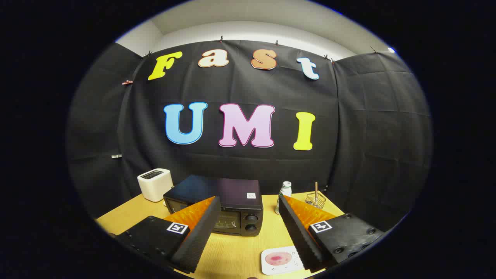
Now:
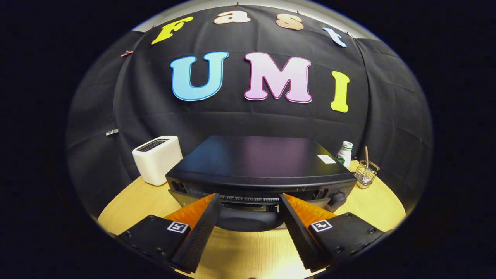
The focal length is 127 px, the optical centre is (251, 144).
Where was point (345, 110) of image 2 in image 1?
[309, 148]
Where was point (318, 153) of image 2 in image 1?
[248, 192]
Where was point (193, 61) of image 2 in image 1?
[180, 109]
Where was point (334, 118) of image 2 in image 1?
[298, 157]
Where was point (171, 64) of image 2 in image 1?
[164, 109]
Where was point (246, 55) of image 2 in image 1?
[221, 107]
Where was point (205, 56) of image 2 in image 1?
[190, 106]
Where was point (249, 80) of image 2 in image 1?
[222, 129]
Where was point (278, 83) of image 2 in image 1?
[244, 132]
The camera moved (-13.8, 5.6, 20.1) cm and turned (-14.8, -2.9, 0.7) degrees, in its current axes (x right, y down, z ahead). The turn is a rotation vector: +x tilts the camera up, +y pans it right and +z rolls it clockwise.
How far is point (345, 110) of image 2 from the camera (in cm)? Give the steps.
In image 1: (309, 148)
Lens distortion: too large to triangulate
Depth by eye: about 63.6 cm
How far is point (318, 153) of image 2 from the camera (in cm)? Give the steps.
In image 1: (248, 192)
Lens distortion: too large to triangulate
Depth by eye: about 26.1 cm
